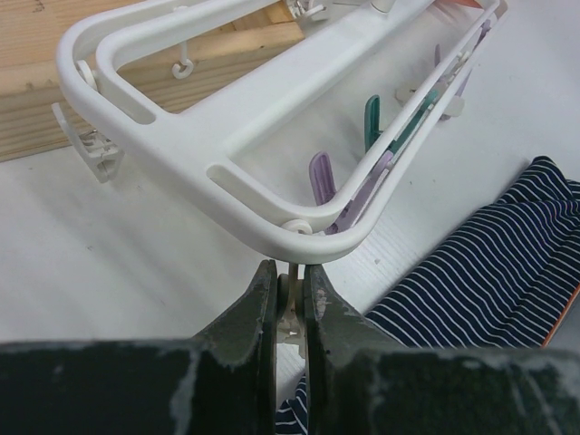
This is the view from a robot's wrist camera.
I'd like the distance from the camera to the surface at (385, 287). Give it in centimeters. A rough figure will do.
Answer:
~25 cm
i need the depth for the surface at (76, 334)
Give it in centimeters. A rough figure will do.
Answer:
~20 cm
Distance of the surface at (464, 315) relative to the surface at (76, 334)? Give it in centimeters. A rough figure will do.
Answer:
~22 cm
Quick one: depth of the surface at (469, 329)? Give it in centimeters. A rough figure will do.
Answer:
~24 cm
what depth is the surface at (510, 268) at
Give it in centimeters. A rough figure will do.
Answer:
~26 cm
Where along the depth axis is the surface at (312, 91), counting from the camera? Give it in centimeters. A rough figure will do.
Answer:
~18 cm
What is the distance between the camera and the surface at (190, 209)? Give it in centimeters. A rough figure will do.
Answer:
~24 cm
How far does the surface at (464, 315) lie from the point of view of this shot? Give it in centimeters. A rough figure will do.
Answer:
~24 cm
